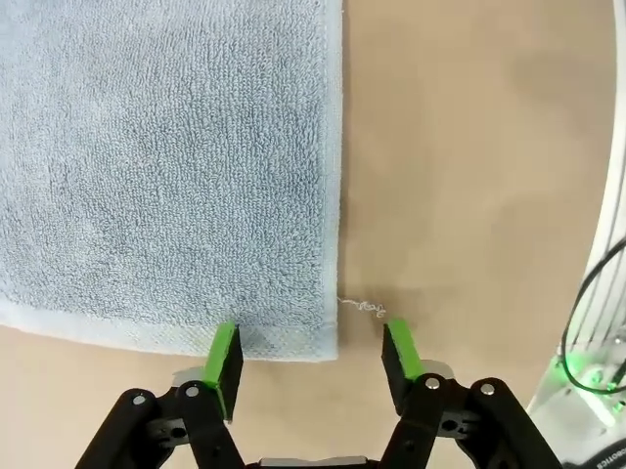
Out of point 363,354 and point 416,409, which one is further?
point 363,354

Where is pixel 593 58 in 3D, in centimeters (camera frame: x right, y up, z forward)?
(12.5, 8.2, 10.5)

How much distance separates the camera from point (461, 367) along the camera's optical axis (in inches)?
6.43

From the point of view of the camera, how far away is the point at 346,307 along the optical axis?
151 mm

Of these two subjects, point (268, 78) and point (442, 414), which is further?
point (268, 78)

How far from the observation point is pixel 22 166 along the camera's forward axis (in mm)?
130

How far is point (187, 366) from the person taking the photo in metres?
0.168

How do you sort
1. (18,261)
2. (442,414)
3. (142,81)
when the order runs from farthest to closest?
(18,261), (142,81), (442,414)

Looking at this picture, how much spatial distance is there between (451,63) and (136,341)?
19.2cm

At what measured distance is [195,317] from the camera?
15.6cm

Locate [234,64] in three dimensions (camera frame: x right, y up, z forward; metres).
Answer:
(-0.028, 0.064, 0.117)

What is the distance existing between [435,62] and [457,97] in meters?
0.016

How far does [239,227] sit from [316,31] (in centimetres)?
8.1

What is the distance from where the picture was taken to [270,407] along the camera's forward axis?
0.176 metres

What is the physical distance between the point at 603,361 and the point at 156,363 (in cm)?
48.5

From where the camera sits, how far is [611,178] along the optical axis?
258 millimetres

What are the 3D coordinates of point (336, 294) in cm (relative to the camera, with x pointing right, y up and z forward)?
(1.1, -2.2, 14.9)

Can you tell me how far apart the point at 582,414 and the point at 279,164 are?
17.06 inches

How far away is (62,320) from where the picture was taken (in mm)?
162

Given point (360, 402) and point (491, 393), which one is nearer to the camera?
point (491, 393)

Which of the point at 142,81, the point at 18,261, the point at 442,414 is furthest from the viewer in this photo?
the point at 18,261

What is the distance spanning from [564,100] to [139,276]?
0.668 ft

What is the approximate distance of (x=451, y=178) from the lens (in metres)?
0.130
